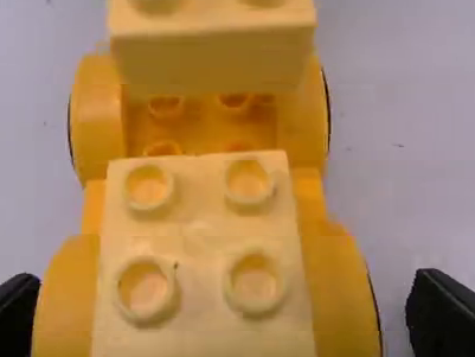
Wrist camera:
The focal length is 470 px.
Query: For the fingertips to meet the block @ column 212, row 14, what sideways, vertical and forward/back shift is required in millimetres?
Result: Left: 3 mm, up: 57 mm and forward: 1 mm
